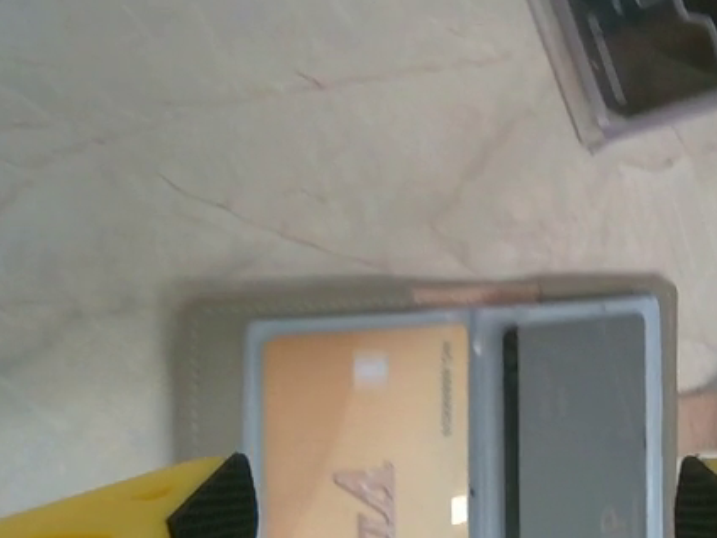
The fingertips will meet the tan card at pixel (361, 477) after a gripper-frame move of 2.6 cm left, 5.4 cm down and 5.6 cm forward.
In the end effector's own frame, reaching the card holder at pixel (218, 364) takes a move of 5.8 cm left, 2.2 cm down and 6.0 cm forward.
